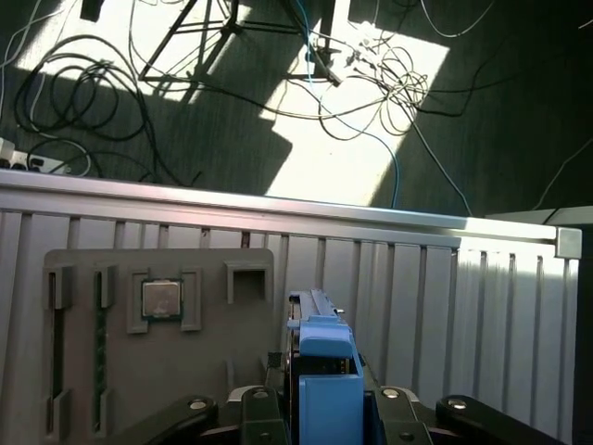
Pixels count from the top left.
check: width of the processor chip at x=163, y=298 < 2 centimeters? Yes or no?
no
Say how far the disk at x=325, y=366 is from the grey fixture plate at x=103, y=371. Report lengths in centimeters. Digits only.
28.1
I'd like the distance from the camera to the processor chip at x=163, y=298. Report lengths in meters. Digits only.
0.332
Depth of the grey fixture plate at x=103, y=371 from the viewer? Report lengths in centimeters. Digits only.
32.3
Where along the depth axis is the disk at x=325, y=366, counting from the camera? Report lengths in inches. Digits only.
4.9
